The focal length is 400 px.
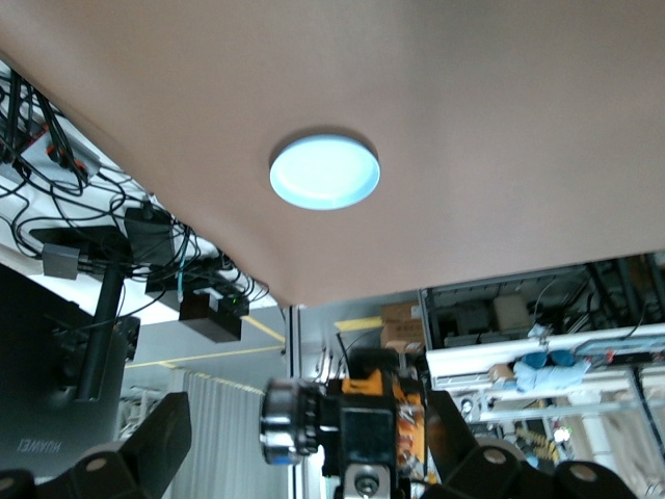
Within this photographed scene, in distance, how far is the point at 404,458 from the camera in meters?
0.30

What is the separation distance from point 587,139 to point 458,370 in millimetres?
1971

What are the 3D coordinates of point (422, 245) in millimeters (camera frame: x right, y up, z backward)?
(207, 12, -952)

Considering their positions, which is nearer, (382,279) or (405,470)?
(405,470)

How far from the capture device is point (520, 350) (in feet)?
6.91

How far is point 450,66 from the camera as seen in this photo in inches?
20.33

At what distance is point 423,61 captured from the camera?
51.0 centimetres

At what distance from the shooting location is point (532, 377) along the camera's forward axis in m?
2.12

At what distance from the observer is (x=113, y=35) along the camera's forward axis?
45.7 centimetres

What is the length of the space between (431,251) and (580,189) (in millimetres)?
336

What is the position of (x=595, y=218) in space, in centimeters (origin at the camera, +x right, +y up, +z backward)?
(58.0, 7.2, -88.5)

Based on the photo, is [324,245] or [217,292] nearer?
[324,245]

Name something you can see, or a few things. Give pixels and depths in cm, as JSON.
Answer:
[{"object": "switch", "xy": [325, 173], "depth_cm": 69.6}]

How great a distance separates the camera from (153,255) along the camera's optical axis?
87.0 cm

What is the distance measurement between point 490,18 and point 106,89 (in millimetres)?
487

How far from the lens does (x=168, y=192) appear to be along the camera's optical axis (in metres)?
0.72

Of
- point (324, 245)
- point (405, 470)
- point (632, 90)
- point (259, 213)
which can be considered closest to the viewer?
point (405, 470)

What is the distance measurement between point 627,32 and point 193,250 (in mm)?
838
